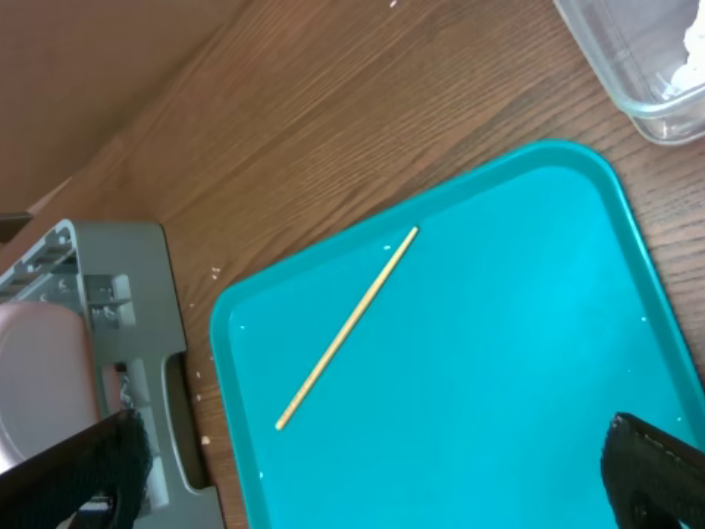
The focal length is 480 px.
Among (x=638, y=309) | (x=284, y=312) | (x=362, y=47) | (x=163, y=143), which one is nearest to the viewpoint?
(x=638, y=309)

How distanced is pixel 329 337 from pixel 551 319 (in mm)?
197

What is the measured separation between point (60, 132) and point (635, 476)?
2.490 ft

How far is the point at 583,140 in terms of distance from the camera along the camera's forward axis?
0.311 m

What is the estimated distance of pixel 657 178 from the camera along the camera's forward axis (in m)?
0.285

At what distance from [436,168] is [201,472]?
419mm

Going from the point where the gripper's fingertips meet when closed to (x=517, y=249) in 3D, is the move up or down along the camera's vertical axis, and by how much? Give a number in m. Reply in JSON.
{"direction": "up", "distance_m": 0.045}

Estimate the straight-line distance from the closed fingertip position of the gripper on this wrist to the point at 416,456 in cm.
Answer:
31.3

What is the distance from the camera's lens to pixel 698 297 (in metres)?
0.271

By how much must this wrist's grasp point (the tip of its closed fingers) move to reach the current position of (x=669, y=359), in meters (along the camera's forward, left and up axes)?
(0.180, -0.185, -0.022)

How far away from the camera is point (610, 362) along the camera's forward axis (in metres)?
0.297

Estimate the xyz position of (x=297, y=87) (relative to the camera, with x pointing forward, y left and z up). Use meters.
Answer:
(0.468, 0.053, 0.174)

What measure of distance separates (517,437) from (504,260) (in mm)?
125

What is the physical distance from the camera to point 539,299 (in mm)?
324

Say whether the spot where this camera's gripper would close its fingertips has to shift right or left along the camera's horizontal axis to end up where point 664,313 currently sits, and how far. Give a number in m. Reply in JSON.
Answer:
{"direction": "right", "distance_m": 0.178}

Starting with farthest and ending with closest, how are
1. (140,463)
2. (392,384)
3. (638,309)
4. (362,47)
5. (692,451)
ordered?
(362,47) → (392,384) → (638,309) → (140,463) → (692,451)

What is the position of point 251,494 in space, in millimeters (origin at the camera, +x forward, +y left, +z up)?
(481, 100, -230)

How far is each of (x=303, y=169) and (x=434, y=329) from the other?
0.202m

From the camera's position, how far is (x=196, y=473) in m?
0.530

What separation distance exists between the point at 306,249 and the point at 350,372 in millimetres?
117

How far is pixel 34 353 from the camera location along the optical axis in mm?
442

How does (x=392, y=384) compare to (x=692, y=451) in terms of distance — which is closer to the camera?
(x=692, y=451)

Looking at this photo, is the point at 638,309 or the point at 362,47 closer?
the point at 638,309

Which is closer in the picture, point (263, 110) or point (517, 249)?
point (517, 249)

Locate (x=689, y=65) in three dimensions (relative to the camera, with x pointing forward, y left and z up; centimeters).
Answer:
(25.2, -18.6, 11.0)

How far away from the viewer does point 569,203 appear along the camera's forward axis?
31.3 centimetres

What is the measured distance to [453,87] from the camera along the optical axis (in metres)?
0.369
